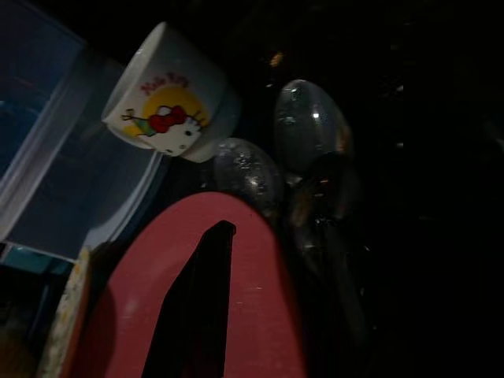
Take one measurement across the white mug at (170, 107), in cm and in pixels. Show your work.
Physical size ≈ 8.5 cm
Edge pixels: (138, 147), (208, 60)
Size in the image = √((208 − 138)² + (147 − 60)²) = 112 px
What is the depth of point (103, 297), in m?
0.26
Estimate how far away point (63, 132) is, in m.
0.30
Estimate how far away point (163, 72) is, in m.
0.20
